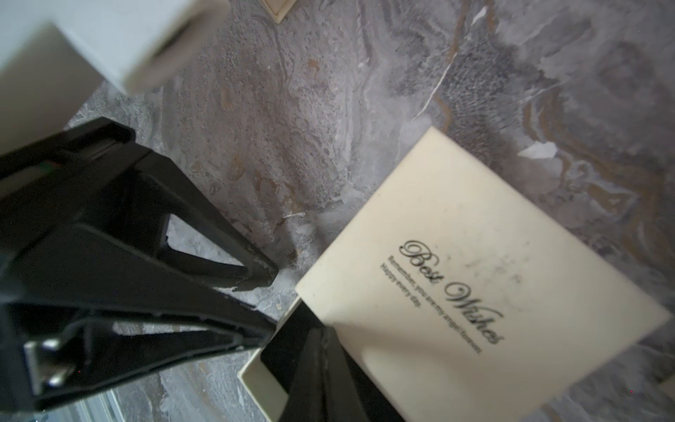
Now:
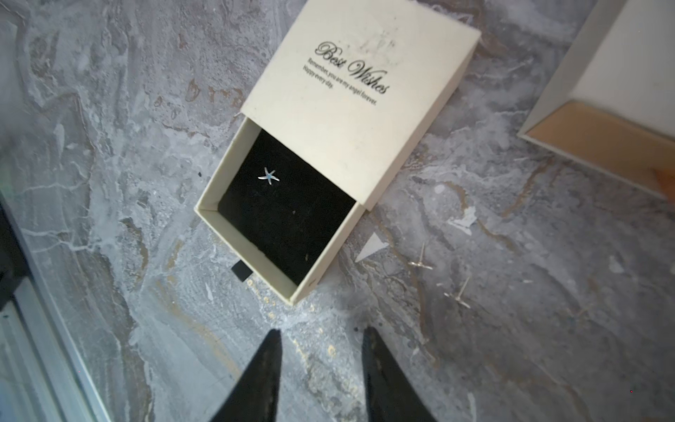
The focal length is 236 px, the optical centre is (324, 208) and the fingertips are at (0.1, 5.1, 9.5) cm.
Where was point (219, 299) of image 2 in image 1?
[250, 408]
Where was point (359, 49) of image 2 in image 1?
[464, 266]
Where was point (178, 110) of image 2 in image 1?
[218, 187]
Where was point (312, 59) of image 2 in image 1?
[395, 259]
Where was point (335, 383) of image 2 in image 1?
out of view
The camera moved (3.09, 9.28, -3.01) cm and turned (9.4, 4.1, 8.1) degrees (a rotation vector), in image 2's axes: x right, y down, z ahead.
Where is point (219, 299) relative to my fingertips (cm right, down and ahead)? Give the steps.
Match in image 1: (250, 408)
Lens distortion: small
Without the rotation = (250, 408) rotated by (-9.4, -4.1, -8.1) degrees = (254, 505)
Parallax in y = 505 - 299 = 206 px
Pixels from centre = 505 - 208 = 297 px
Depth = (focal length * move down - pixels from centre * move ahead) / parallax = (236 * 9.28 - 297 * (-3.01)) / 206 = (2190.08 - (-893.97)) / 206 = 3084.05 / 206 = 15.0 cm
Right of the camera: about -6.6 cm
Down from the camera: about 5.4 cm
Offset = (right, down, depth) - fingertips = (-6.6, 5.4, 15.0) - (0.1, 5.1, 9.5) = (-6.7, 0.3, 5.5) cm
Would the fingertips close on that exact spot? no
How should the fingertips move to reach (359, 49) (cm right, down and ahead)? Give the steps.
Match in image 1: (464, 266)
Lens distortion: small
Without the rotation = (464, 266) rotated by (-9.4, -4.1, -8.1) degrees = (457, 286)
Parallax in y = 286 - 49 = 237 px
Pixels from centre = 286 - 208 = 78 px
Depth = (focal length * move down - pixels from centre * move ahead) / parallax = (236 * 9.28 - 78 * (-3.01)) / 237 = (2190.08 - (-234.78)) / 237 = 2424.86 / 237 = 10.2 cm
Right of the camera: about 1.5 cm
Down from the camera: about -6.4 cm
Offset = (right, down, depth) - fingertips = (1.5, -6.4, 10.2) - (0.1, 5.1, 9.5) = (1.4, -11.5, 0.7) cm
Would the fingertips close on that exact spot? no
